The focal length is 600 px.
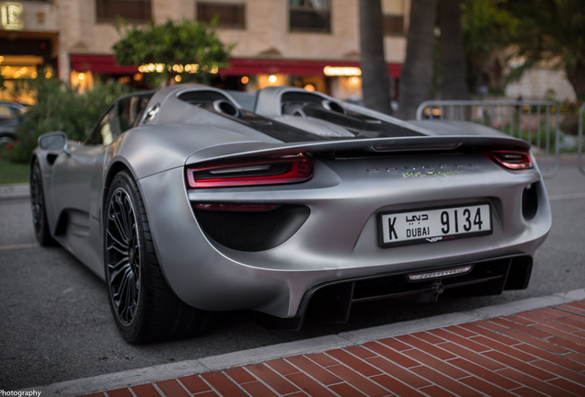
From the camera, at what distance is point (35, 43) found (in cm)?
2386

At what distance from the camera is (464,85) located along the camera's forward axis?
1159 cm

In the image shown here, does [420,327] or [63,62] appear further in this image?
[63,62]

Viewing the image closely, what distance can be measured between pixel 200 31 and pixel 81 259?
32.7 ft

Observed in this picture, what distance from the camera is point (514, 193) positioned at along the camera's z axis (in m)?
2.75

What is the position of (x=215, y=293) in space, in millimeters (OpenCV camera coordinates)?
(-297, 369, 2320)

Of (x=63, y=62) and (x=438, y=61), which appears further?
(x=438, y=61)

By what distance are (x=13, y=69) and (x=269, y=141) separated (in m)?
24.4

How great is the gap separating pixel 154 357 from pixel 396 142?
136 centimetres

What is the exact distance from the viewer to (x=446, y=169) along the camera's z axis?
2.61 meters

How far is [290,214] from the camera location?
7.66ft

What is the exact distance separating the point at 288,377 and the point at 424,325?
835 mm

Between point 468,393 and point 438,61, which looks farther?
point 438,61

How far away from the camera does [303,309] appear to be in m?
2.34

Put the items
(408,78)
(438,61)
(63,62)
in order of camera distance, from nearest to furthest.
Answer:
(408,78) → (63,62) → (438,61)

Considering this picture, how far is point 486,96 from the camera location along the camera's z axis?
30.5m

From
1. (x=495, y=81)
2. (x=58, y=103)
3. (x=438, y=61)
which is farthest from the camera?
(x=495, y=81)

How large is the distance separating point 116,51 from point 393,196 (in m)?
12.3

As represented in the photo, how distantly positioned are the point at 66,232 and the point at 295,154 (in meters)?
2.38

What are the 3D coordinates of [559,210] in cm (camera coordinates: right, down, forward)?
(278, 13, 623)

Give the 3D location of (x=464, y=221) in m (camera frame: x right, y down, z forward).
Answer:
(0.75, 0.10, 2.63)

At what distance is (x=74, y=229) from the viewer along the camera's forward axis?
3.84m

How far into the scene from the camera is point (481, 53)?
37375 mm
